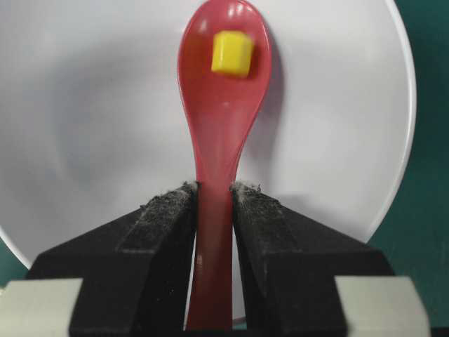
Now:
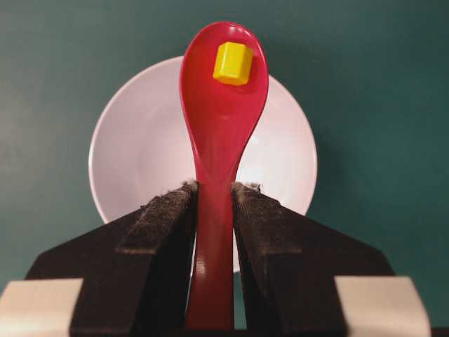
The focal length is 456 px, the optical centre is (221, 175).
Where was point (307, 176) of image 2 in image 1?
[390, 113]
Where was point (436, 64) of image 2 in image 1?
out of view
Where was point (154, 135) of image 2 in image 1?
[100, 60]
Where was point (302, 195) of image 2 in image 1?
[381, 152]
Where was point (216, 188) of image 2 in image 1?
moved
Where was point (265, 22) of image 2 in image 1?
out of view
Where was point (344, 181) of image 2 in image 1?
[445, 101]
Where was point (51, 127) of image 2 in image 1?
out of view
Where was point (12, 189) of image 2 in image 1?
out of view
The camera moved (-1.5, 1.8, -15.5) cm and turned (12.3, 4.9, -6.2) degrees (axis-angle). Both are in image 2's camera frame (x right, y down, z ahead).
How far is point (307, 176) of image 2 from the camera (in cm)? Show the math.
Match in image 1: (390, 113)
Lens distortion: small
Without the rotation = (390, 113) rotated by (-12.3, -4.9, 6.2) degrees = (347, 228)
Shift in y = 228 - 176 = 52 px
Pixels from centre = 228 - 175 = 53 px
Depth = (focal length × move down - pixels from centre × move ahead) / shift = (456 × 1.8 - 53 × (-15.5)) / 52 = (820.8 - (-821.5)) / 52 = 1642.3 / 52 = 31.6 cm
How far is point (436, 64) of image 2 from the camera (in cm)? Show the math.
Match in image 1: out of view, so can't triangulate
Estimated depth ≈ 40.1 cm
